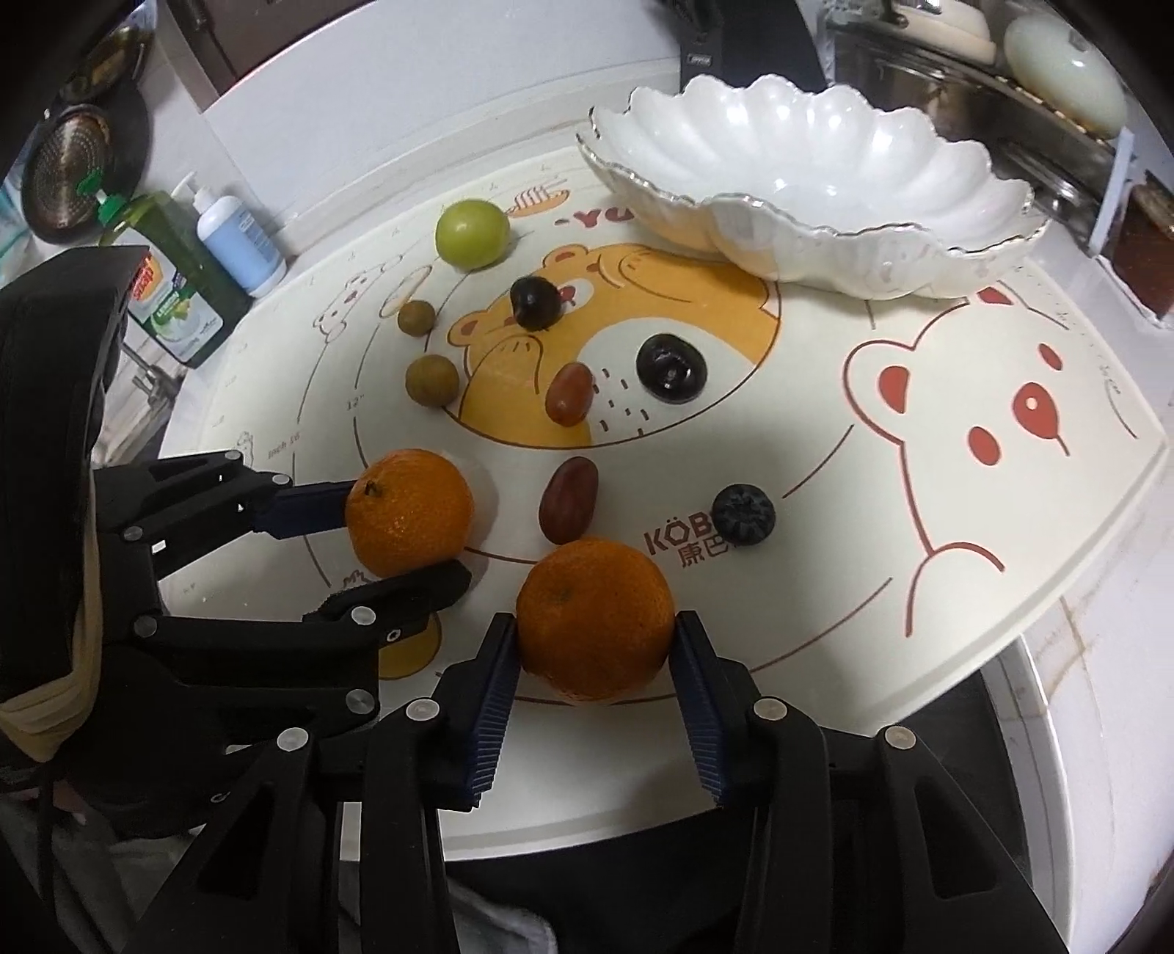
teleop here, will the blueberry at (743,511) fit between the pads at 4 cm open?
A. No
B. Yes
B
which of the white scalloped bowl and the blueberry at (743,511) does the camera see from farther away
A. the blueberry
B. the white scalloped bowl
B
